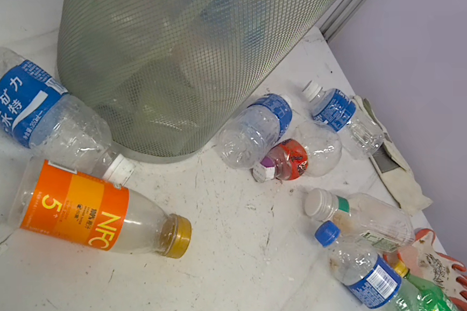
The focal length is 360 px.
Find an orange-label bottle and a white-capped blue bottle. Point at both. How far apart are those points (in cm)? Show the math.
Orange-label bottle: at (76, 209), depth: about 29.9 cm
White-capped blue bottle: at (334, 110), depth: about 63.1 cm
Difference in the image plane: about 34.3 cm
Depth difference = 63.1 - 29.9 = 33.2 cm
Distance = sqrt(difference in the image plane^2 + depth difference^2) = sqrt(34.3^2 + 33.2^2) = 47.7 cm
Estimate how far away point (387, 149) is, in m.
0.725
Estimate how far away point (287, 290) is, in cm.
44.1
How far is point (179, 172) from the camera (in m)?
0.450
